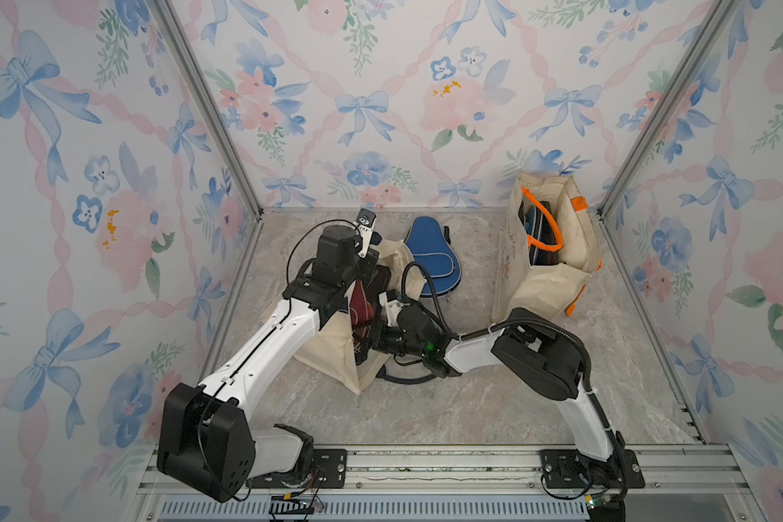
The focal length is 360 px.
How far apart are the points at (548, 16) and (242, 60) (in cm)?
72.4
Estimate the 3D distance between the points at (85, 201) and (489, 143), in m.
0.927
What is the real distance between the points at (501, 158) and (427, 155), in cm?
22.7
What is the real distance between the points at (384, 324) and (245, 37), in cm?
73.7
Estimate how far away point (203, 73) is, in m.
0.905
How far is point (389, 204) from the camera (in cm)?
125.2
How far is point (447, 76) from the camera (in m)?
0.928
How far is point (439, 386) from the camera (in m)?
0.872
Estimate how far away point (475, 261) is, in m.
1.102
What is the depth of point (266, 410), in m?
0.838
